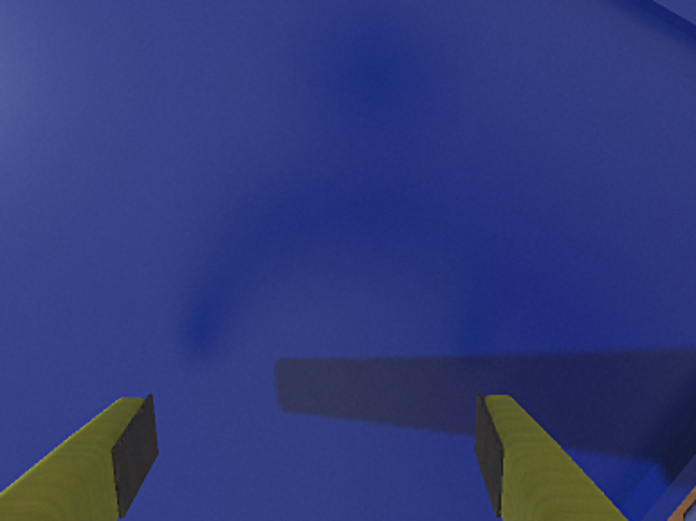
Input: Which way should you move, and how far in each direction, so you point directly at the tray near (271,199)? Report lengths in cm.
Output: left 1.1, then up 4.8
